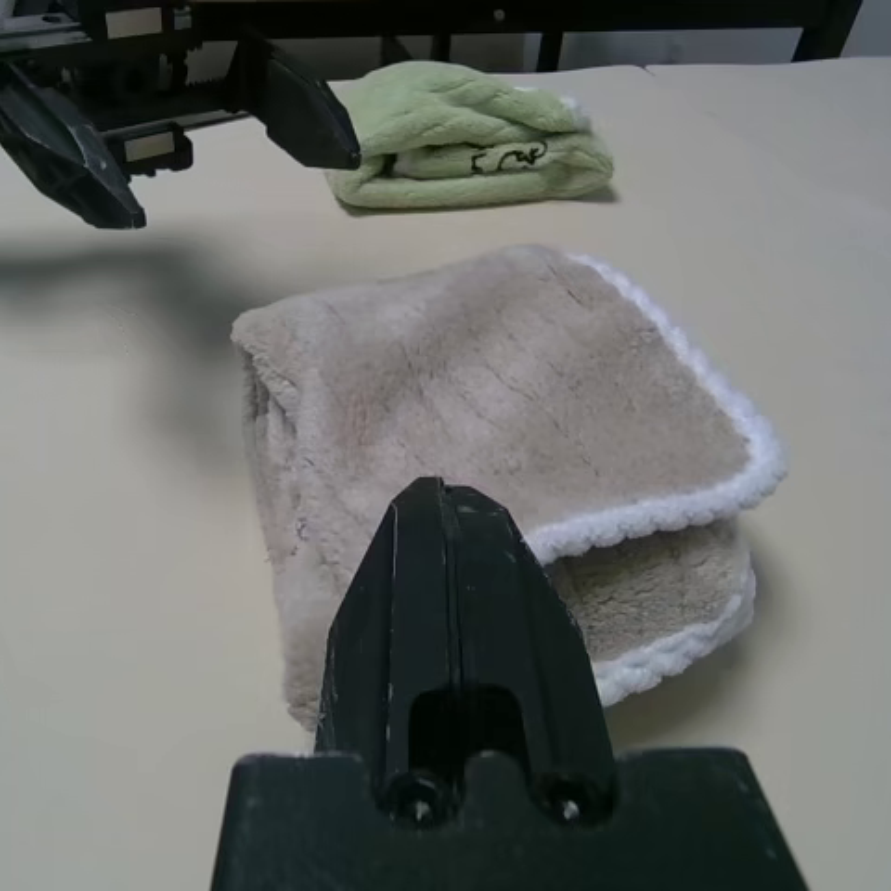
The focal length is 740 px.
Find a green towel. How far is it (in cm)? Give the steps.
Location: (455, 138)
Edge pixels: (469, 69), (469, 205)
Span in pixels = 205 - 69 = 136 px
Real span ≈ 8.6 cm
Distance from the camera = focal length * real span / span in pixels = 740 * 8.6 / 136 = 46.8 cm
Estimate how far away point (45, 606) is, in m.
0.215
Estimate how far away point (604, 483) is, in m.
0.198
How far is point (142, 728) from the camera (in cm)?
18.8
